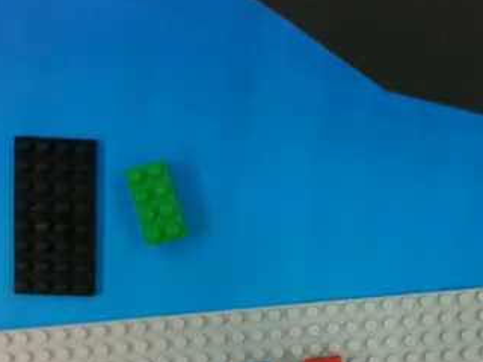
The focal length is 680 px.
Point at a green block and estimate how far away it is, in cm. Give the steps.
Position in the image: (150, 177)
Edges: (145, 165), (167, 240)
Size in pixels = √((167 - 145)² + (240 - 165)²) = 78 px
Actual size ≈ 3.1 cm
Distance = focal length · actual size / size in pixels = 680 · 3.1 / 78 = 27.0 cm
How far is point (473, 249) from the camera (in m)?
0.286
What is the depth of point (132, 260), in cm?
28.5
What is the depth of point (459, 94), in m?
0.280
